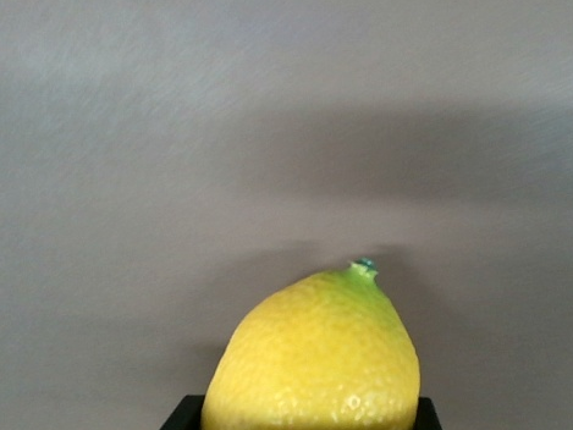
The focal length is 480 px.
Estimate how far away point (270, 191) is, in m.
0.17
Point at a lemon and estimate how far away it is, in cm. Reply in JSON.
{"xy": [309, 411], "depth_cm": 12.5}
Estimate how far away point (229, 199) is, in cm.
16.7
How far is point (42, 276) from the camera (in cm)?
17.3
